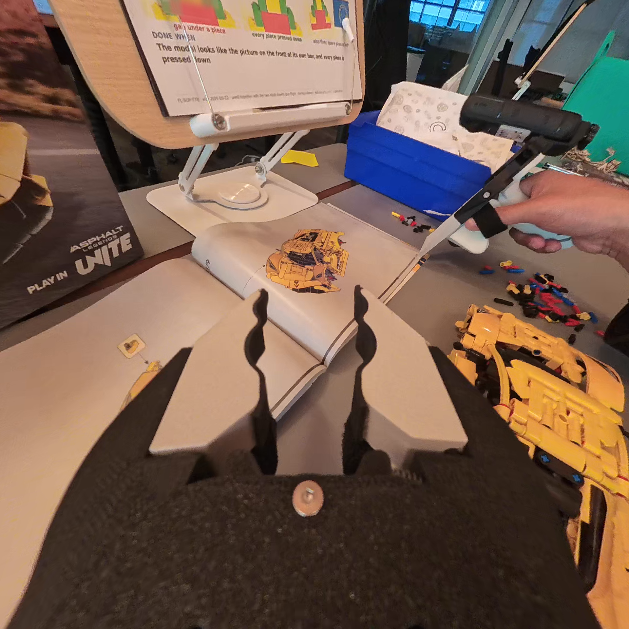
nearer to lens (the yellow car model at x=545, y=401 / the grey table at x=425, y=306)	The yellow car model.
estimated depth of the point at x=92, y=453	6.0 cm.
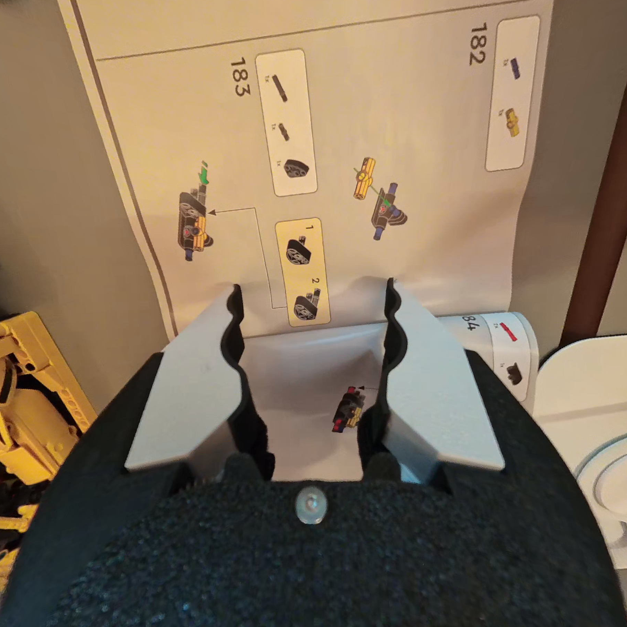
nearer to lens (the booklet at x=397, y=107 / the white tray at x=594, y=394)	The booklet.
estimated depth of the dark brown strip at x=612, y=161	13.2 cm.
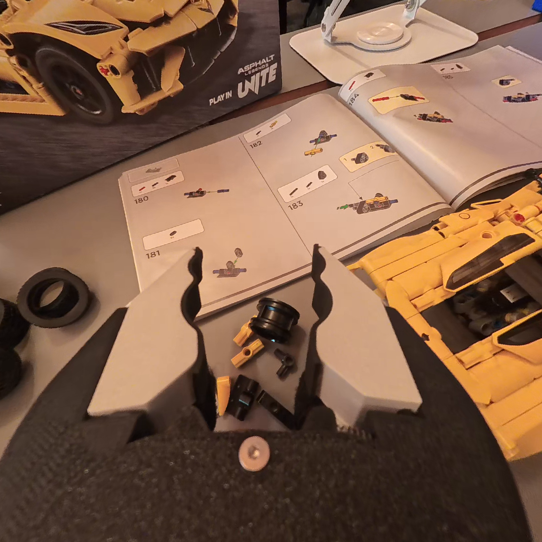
nearer to lens (the black wheel hub at x=274, y=319 / the open instruction booklet at x=252, y=197)	The black wheel hub.
estimated depth of the partly built yellow car at x=474, y=301	15.9 cm.
